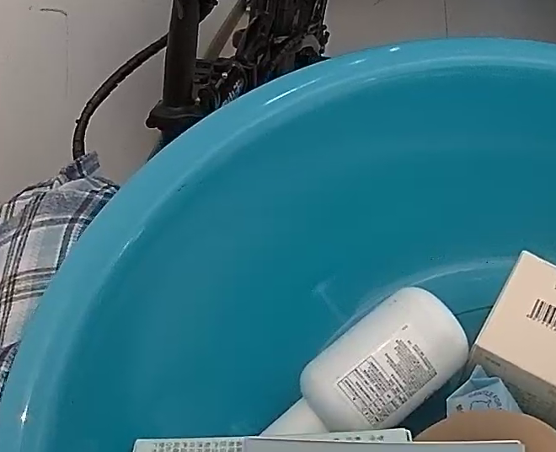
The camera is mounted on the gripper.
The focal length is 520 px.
<question>The blue basin at <215, 250> is how far from the camera (centimeters)? Just the number. If it isn't there, say 'none'.</question>
<answer>17.6</answer>
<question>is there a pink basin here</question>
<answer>No.</answer>
